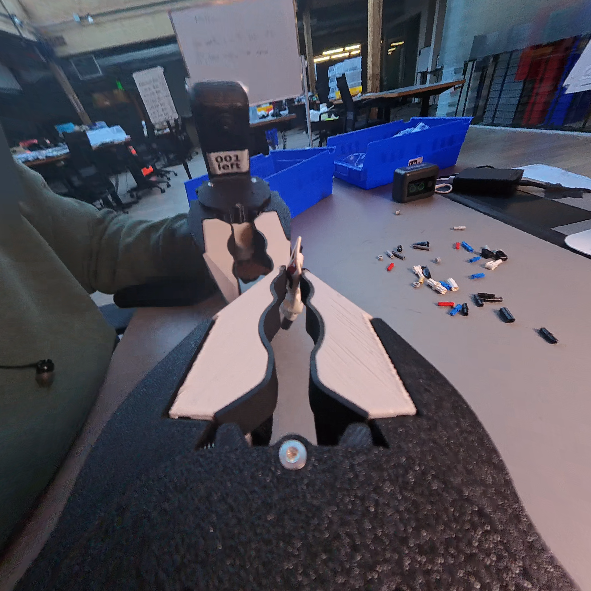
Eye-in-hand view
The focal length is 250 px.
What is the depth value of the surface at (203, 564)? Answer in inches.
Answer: 1.5 inches
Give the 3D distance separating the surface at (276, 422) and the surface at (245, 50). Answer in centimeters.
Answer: 261.6 centimeters
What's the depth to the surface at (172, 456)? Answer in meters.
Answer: 0.055 meters
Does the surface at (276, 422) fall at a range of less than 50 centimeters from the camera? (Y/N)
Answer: Y
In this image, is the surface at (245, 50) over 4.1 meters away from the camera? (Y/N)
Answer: N
